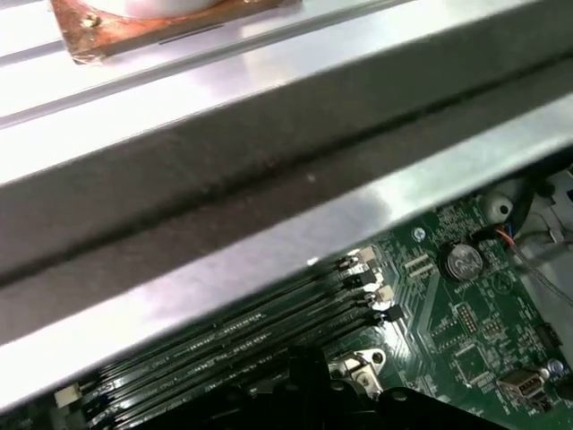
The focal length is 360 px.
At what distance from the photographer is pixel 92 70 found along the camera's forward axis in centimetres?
21.7

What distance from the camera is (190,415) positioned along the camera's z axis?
0.287 ft

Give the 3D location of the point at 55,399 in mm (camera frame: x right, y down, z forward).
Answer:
(-104, 81, 156)

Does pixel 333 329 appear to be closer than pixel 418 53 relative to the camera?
No

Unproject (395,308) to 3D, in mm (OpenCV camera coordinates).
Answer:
(52, 43, 169)

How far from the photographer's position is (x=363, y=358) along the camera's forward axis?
0.574ft

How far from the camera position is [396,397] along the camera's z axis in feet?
0.339

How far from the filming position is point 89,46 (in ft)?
0.698

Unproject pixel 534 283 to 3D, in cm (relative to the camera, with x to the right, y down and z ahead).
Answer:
(15.0, 3.9, 21.2)

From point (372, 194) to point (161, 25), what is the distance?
0.236 meters

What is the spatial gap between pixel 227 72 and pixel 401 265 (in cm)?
16.2

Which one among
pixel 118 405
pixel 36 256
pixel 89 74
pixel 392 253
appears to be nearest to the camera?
pixel 36 256

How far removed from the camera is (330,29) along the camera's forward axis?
0.808 feet

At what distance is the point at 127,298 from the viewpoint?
1.25 inches

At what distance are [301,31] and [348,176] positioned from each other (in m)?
0.240

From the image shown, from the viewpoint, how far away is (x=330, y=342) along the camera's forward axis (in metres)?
0.178

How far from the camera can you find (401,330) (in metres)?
0.184

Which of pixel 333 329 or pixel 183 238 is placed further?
pixel 333 329

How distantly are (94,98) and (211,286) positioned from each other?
226mm

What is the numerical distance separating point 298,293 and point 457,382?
9.4 centimetres

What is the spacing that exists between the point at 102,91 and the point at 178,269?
22.5cm

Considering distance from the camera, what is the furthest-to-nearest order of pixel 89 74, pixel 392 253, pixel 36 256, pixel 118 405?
1. pixel 89 74
2. pixel 392 253
3. pixel 118 405
4. pixel 36 256

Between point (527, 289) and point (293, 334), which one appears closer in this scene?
point (293, 334)
